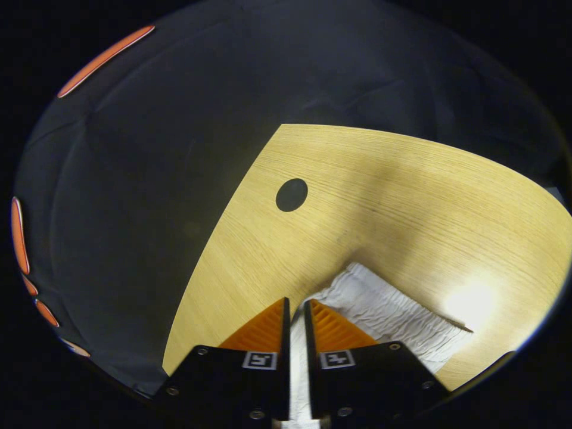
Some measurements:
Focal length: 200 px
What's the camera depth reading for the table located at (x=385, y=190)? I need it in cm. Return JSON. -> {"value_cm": 19.2}
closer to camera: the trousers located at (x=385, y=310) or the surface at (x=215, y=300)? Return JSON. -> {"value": "trousers located at (x=385, y=310)"}
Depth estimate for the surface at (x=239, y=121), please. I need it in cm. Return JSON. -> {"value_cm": 30.8}
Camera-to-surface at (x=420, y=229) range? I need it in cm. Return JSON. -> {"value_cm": 15.2}
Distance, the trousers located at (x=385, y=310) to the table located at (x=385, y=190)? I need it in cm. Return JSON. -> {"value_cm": 14.1}
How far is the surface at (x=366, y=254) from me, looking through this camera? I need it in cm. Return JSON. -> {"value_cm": 17.9}
